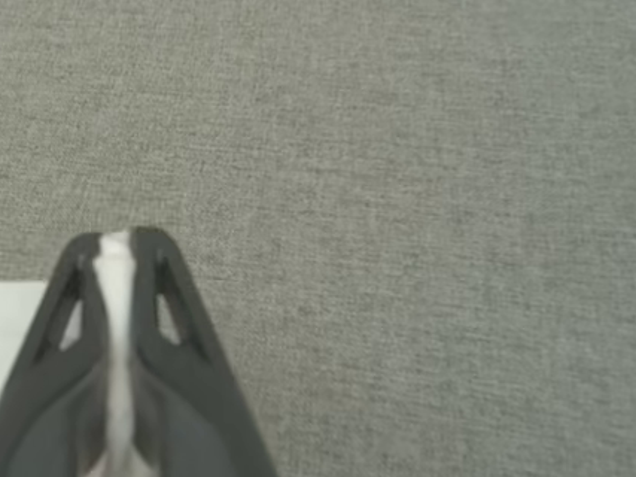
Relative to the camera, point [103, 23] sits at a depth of 243mm.
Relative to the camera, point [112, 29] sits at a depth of 242mm.
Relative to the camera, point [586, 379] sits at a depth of 207mm.
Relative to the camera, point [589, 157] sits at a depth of 241mm.
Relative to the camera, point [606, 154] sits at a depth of 243mm.
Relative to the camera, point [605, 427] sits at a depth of 202mm.
